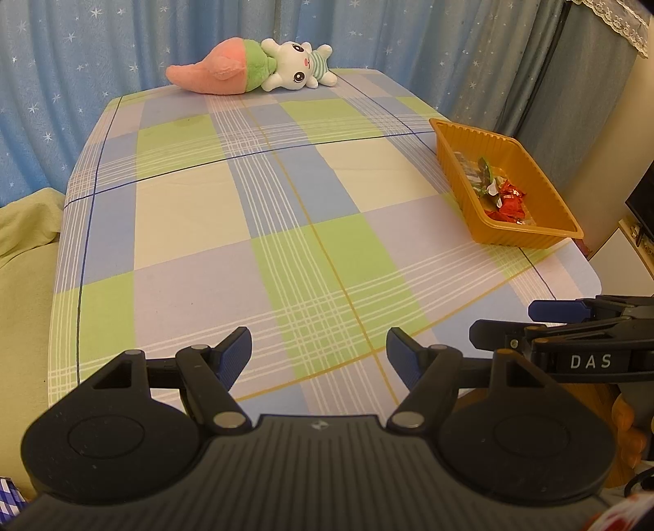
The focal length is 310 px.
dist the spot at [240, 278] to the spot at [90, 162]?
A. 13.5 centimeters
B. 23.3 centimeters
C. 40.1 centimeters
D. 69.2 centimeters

C

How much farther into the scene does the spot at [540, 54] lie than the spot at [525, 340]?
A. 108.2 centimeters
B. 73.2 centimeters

B

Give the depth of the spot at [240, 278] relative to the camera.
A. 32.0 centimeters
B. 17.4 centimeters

A

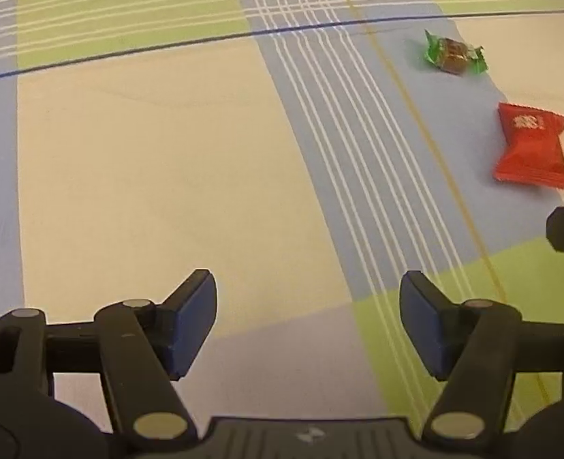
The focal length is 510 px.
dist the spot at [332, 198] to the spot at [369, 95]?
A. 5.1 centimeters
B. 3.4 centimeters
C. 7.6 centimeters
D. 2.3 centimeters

C

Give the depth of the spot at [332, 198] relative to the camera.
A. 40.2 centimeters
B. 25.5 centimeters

B

